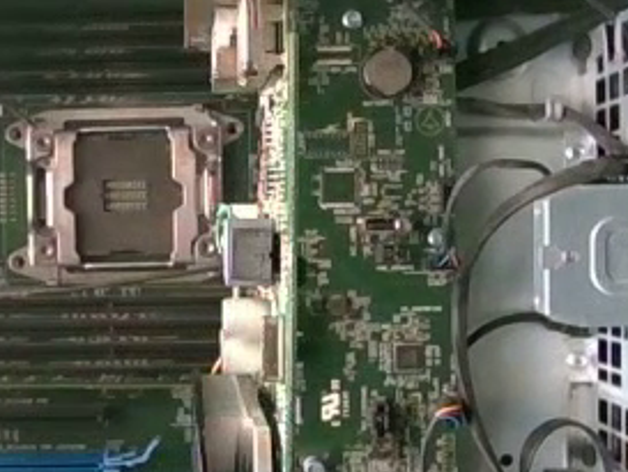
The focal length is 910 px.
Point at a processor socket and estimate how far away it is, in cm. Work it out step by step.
Position in the image: (123, 180)
Opposite edges: (28, 195), (219, 195)
Span in pixels = 219 - 28 = 191 px
Actual span ≈ 8.2 cm
Distance = focal length * actual span / span in pixels = 910 * 8.2 / 191 = 39.1 cm
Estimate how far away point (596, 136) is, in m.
0.384
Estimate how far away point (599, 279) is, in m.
0.310
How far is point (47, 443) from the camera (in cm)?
39.4
